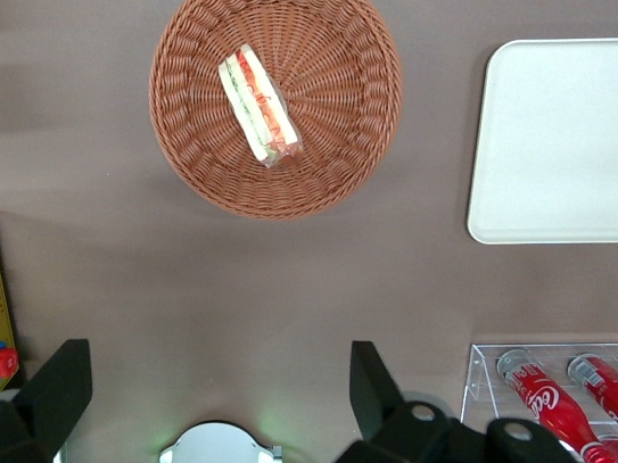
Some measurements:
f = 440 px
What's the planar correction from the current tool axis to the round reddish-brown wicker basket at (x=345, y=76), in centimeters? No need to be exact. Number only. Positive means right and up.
[+12, +15]
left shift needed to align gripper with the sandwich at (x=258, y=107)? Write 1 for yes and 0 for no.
0
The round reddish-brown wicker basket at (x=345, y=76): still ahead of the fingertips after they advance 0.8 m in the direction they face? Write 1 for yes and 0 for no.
0
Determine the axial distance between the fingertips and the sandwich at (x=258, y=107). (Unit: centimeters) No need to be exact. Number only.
33
